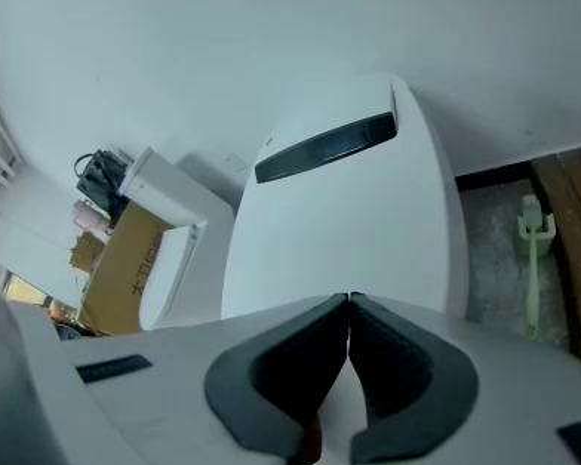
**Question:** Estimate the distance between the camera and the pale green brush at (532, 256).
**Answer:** 11.2 inches or so.

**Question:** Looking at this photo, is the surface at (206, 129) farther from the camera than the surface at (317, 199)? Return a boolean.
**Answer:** True

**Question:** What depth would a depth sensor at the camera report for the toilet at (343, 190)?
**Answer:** About 11.7 inches.

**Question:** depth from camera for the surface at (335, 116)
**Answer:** 12.9 inches from the camera.

